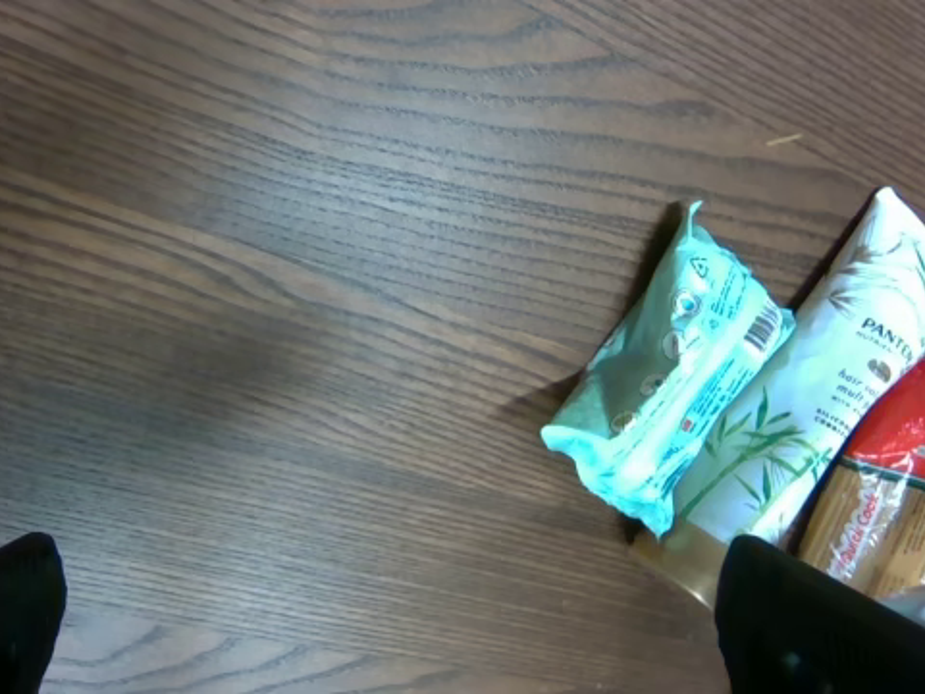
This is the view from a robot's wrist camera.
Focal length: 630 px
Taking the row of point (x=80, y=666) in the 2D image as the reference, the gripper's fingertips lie above it.
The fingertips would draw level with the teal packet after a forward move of 164 mm.
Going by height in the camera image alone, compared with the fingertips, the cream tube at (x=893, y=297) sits higher.
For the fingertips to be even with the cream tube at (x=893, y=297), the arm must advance 200 mm.
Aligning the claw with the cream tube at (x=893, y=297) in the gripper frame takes 240 mm right and 34 mm down.
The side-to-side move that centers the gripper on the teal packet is 129 mm right.
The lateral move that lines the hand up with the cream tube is 240 mm right.
